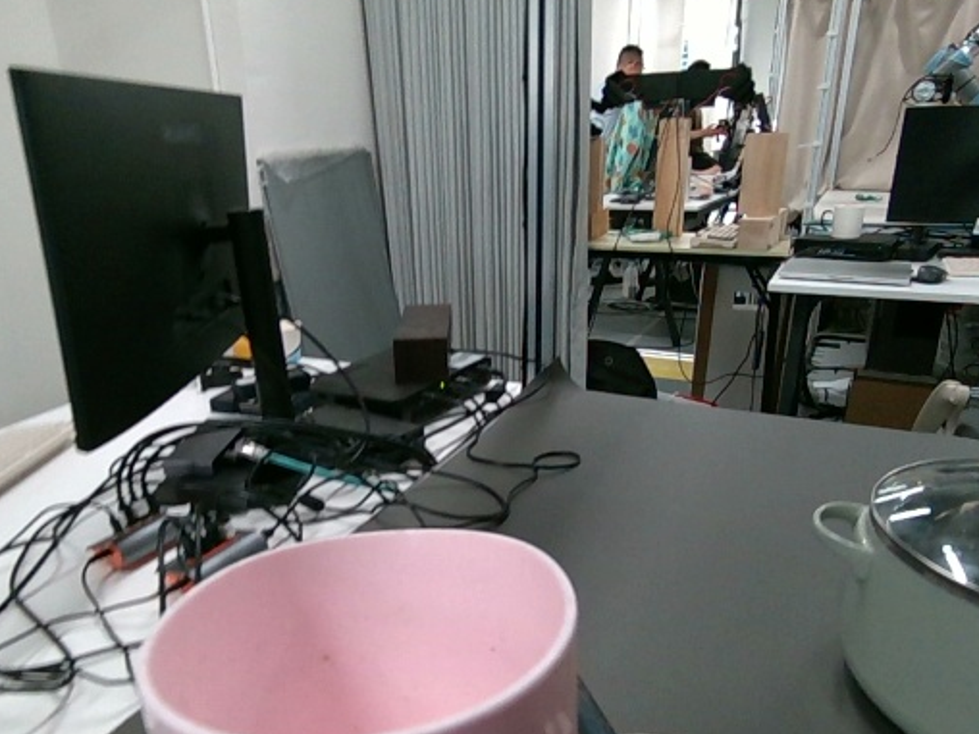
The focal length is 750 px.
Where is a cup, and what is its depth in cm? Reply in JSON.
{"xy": [361, 698], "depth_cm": 14.6}
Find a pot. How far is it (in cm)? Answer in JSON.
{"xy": [949, 630], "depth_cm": 45.2}
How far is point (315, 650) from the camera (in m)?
0.14
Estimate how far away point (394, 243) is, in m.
2.58
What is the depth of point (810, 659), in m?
0.59
